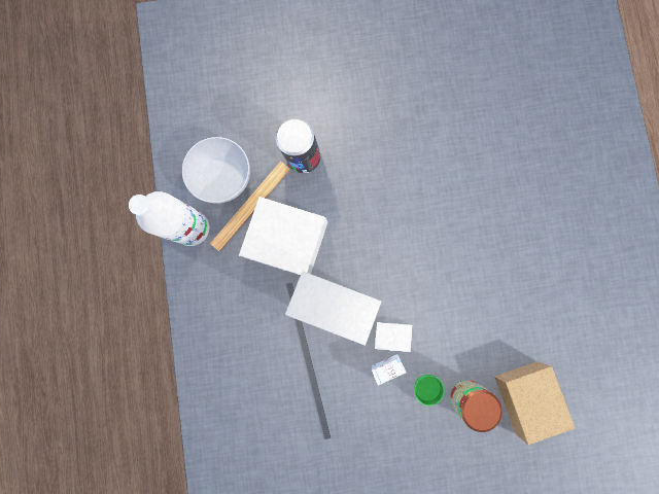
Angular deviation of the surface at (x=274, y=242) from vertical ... 90°
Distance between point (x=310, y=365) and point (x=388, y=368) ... 15.9 centimeters
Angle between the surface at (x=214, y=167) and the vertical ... 90°
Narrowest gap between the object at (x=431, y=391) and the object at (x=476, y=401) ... 1.6 centimeters
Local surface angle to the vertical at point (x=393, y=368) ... 89°
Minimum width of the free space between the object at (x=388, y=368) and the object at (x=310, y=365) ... 10.5 centimeters
